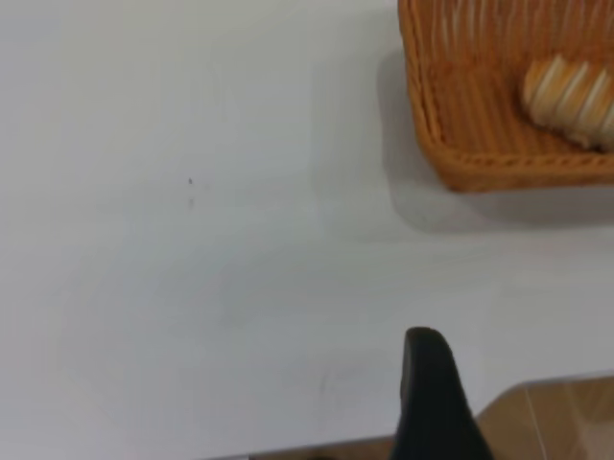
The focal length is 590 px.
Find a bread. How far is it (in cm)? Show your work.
Pixel: (571, 92)
Edge pixels: (564, 135), (580, 61)
Size in pixels = sqrt((580 - 564)^2 + (135 - 61)^2) = 76 px
True size: about 6.1 cm
Distance = focal length * true size / size in pixels = 590 * 6.1 / 76 = 47.4 cm
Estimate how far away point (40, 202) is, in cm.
51.4
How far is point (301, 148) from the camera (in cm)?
53.3
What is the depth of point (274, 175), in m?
0.520
